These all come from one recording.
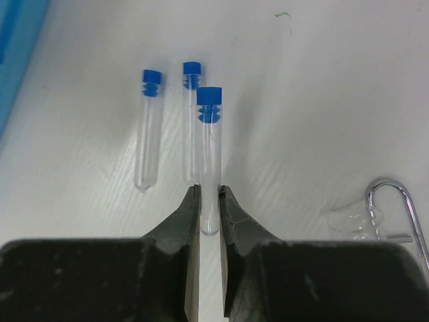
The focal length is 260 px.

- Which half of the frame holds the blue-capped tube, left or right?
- Left.
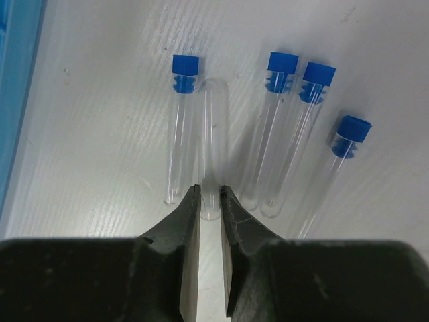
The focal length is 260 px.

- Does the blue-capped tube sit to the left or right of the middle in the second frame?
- Right.
